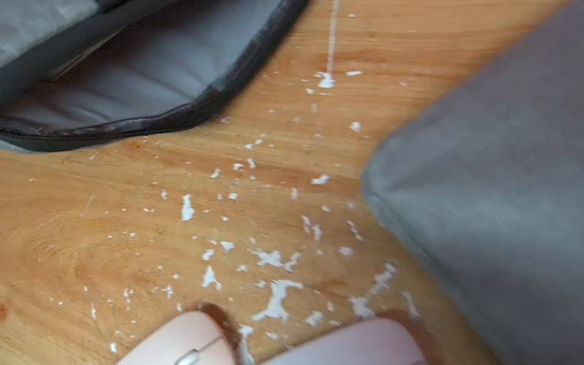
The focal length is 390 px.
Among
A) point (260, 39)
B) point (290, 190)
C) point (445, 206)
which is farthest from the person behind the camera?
point (260, 39)

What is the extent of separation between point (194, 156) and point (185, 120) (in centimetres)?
2.8

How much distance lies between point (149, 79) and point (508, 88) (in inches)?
10.44

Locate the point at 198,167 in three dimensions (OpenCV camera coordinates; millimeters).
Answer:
(-76, -11, 306)

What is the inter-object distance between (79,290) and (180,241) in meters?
0.09

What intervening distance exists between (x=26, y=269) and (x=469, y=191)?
1.106 feet

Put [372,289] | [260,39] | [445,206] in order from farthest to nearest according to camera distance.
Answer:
[260,39], [372,289], [445,206]

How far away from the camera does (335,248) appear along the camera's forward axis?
0.26m

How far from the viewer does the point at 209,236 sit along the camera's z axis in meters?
0.28

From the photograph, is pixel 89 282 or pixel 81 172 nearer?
pixel 89 282

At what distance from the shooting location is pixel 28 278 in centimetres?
30.1

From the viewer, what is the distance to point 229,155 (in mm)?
303

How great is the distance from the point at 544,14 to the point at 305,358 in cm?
26.9

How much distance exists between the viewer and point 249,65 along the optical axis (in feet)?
1.05

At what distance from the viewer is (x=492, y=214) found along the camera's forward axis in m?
0.20

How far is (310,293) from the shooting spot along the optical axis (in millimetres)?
248

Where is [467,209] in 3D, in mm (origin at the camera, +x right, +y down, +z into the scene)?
(87, 13, 206)

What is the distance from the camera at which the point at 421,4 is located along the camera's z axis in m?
0.32

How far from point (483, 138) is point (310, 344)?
13.8 centimetres

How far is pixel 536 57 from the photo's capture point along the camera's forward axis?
222mm

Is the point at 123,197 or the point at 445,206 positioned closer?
the point at 445,206

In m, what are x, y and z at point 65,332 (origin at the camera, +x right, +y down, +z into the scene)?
(-0.174, 0.107, 0.275)

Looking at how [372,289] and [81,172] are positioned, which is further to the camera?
[81,172]
